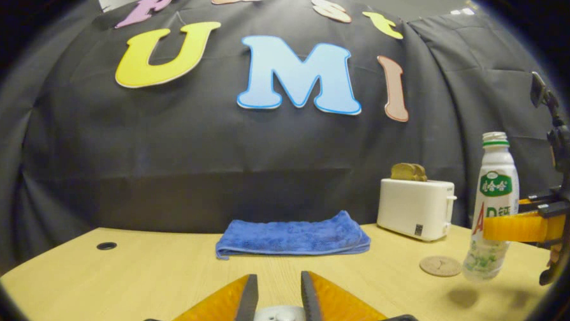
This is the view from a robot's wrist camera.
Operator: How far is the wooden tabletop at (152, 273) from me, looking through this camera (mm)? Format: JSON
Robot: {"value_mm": 266}
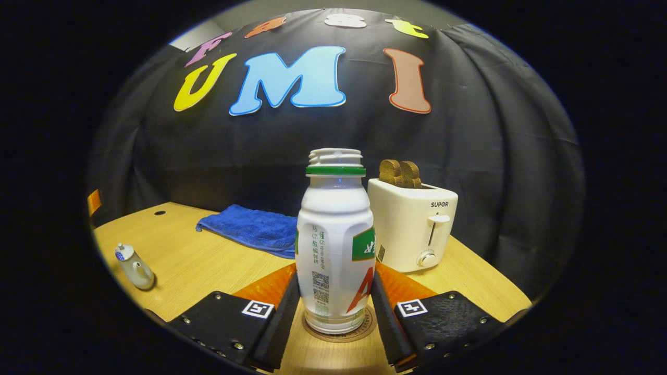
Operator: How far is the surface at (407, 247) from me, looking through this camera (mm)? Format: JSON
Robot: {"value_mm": 219}
